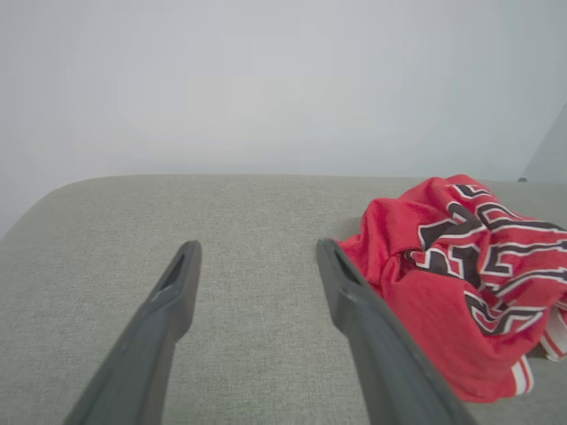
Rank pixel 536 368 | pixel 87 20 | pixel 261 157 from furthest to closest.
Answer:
pixel 261 157
pixel 87 20
pixel 536 368

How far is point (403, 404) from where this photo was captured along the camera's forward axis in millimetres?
56

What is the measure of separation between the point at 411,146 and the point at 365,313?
66.3cm

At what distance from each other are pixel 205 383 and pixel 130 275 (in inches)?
5.24

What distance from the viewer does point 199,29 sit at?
0.451m

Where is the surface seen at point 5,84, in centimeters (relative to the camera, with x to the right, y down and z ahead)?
(-48.3, -22.3, 44.6)

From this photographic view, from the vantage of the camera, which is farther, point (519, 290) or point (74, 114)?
point (74, 114)

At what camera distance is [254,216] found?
362 millimetres

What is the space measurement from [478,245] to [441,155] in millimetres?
524

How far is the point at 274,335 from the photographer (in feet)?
0.787

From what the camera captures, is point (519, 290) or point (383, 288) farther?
point (383, 288)

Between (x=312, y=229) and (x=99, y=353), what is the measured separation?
0.781ft

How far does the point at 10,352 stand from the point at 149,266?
12.7 cm

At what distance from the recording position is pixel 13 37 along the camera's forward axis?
408 millimetres

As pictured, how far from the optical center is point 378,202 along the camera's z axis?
0.295 meters

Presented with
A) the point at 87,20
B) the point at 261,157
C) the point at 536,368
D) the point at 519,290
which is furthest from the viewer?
the point at 261,157

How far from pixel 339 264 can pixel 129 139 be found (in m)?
0.577

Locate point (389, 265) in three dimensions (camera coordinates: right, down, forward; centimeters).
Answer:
(8.7, 4.4, 25.1)

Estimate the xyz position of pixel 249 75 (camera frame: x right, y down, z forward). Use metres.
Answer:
(-0.062, -0.245, 0.509)

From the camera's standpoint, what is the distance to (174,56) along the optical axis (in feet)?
1.539

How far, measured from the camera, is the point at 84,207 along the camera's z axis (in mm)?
374

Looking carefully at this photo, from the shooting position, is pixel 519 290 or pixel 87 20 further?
pixel 87 20

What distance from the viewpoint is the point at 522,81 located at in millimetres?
606
